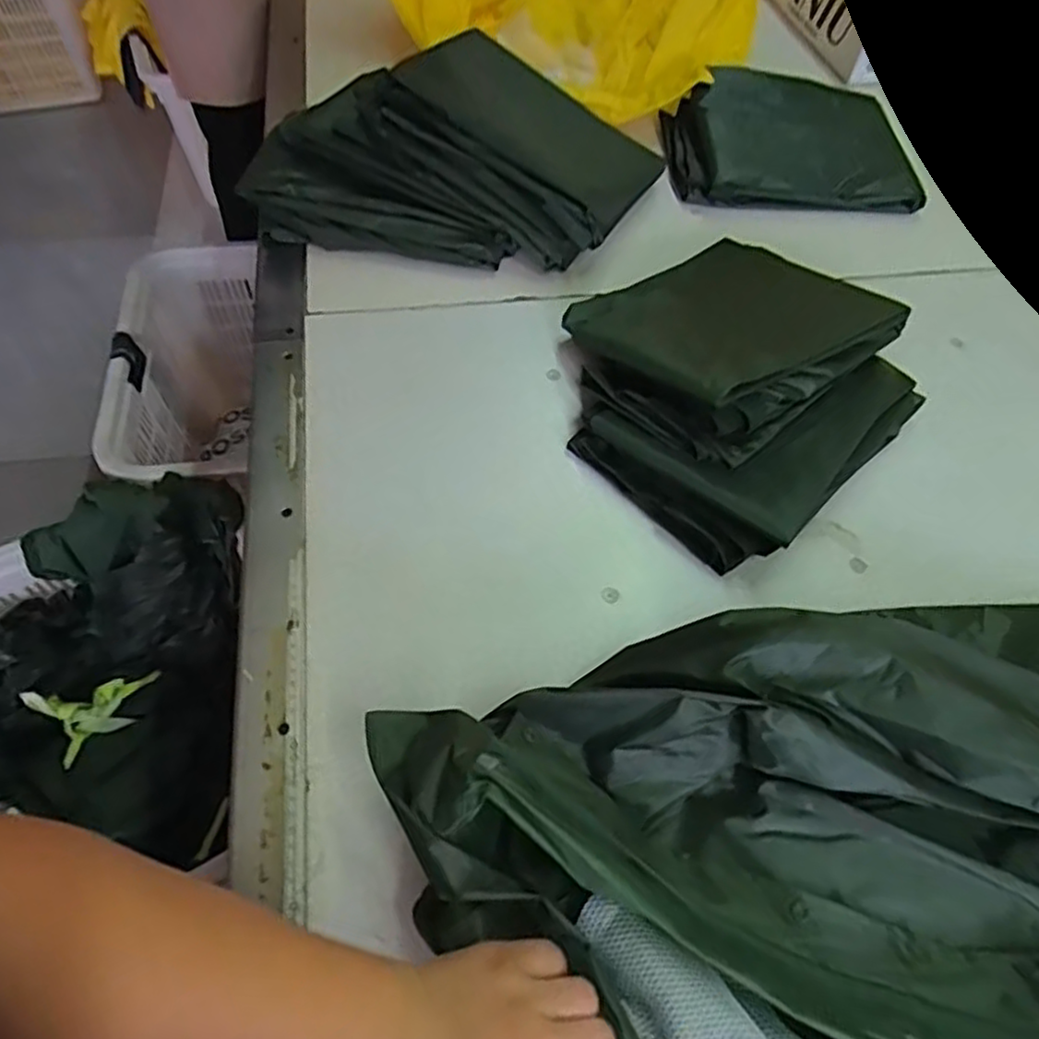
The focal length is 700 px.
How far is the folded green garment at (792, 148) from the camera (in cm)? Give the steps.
Opposite edges: (659, 136), (903, 146)
Real size ~ 31.2 cm
Apparent size = sqrt((903 - 659)**2 + (146 - 136)**2) = 244 px
Depth = focal length * real size / apparent size = 700 * 31.2 / 244 = 89.5 cm
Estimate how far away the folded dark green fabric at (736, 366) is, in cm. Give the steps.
Opposite edges: (563, 327), (908, 310)
Real size ~ 34.3 cm
Apparent size = sqrt((908 - 563)**2 + (327 - 310)**2) = 345 px
Depth = focal length * real size / apparent size = 700 * 34.3 / 345 = 69.6 cm
